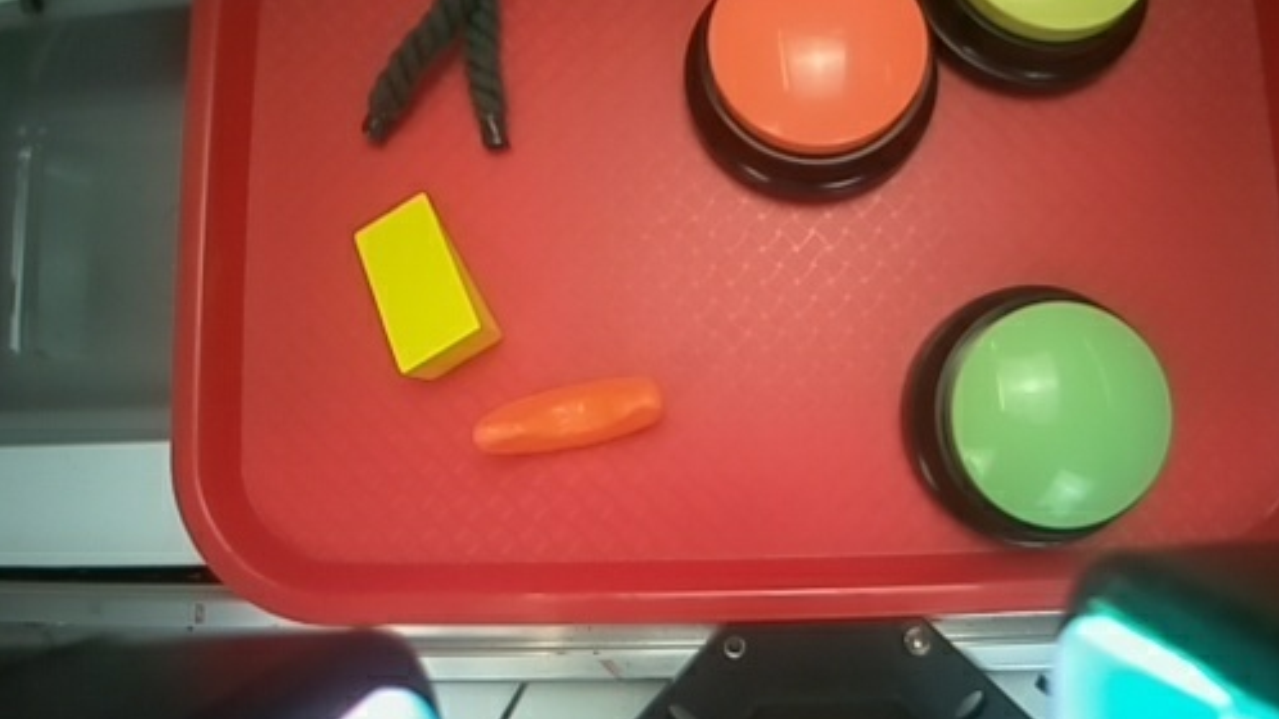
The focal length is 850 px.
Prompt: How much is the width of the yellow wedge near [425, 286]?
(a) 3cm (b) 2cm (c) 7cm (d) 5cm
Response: (a)

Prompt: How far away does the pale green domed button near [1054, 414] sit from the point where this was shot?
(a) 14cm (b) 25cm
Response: (b)

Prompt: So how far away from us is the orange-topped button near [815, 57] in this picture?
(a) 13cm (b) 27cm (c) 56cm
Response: (b)

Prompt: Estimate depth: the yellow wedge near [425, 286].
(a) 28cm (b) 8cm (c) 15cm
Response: (a)

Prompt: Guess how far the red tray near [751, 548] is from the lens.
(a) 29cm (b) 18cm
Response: (a)

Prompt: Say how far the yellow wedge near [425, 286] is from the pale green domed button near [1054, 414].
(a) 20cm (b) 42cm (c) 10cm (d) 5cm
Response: (a)

